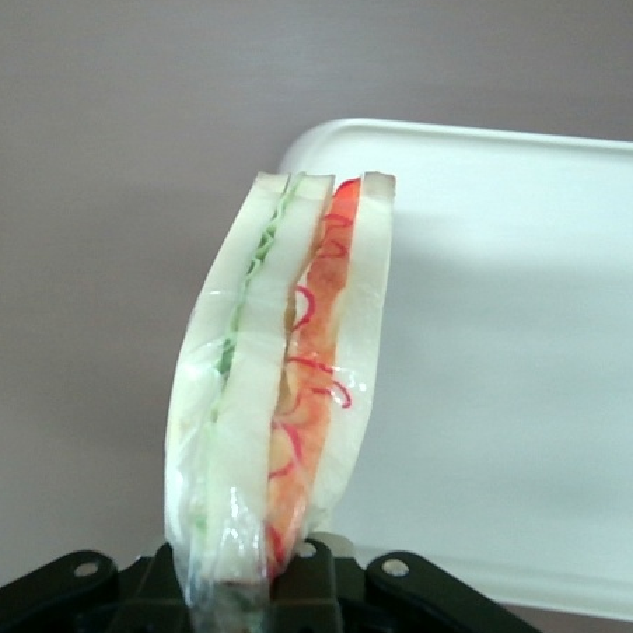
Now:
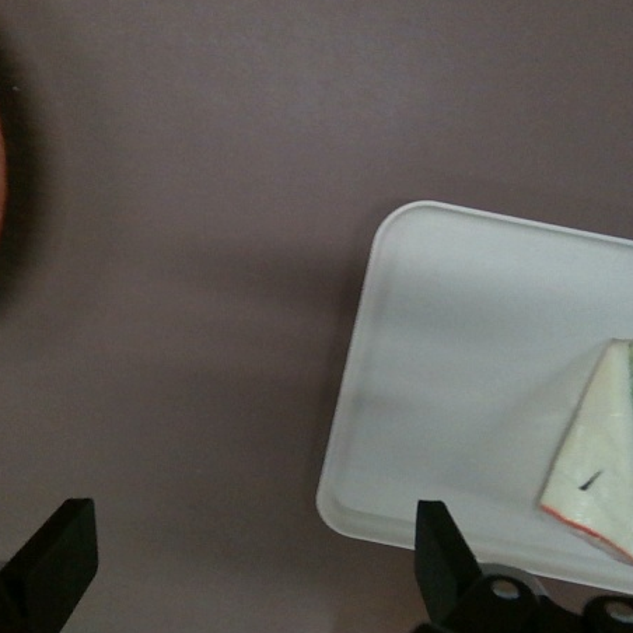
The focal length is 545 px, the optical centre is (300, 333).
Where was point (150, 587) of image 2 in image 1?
out of view
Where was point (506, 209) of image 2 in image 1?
[463, 122]
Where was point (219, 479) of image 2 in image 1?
[144, 510]
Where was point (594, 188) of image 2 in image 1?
[583, 78]
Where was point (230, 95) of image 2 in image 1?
[79, 9]
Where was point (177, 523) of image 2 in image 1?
hidden
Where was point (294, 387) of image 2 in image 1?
hidden
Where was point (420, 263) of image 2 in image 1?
hidden
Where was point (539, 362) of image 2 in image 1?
[533, 328]
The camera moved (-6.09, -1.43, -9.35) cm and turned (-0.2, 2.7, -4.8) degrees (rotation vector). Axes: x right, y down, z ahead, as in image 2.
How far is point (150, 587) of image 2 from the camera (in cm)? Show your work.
Match in image 1: out of view, so can't triangulate
Depth ≈ 48.0 cm
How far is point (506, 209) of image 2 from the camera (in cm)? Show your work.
Match in image 1: (463, 122)
Lens distortion: small
Corrected for the turn = (463, 122) rotated by (0.2, -2.7, 4.8) degrees = (452, 136)
Disparity in y = 136 - 209 = -73 px
Pixels from centre = 136 - 333 = -197 px
Depth = (focal length × move down - pixels from centre × move ahead) / disparity = (545 × (-1.43) - (-197) × (-9.35)) / (-73) = (-779.35 - 1841.95) / (-73) = -2621.3 / (-73) = 35.9 cm
